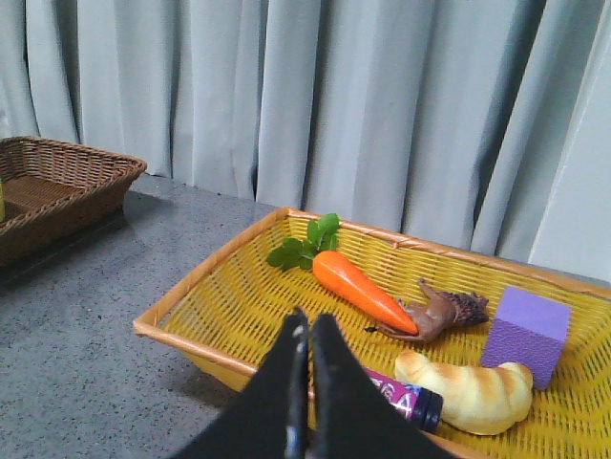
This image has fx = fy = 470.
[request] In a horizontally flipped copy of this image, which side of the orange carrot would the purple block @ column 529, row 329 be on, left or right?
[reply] left
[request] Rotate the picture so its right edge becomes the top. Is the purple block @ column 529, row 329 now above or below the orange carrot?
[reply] above
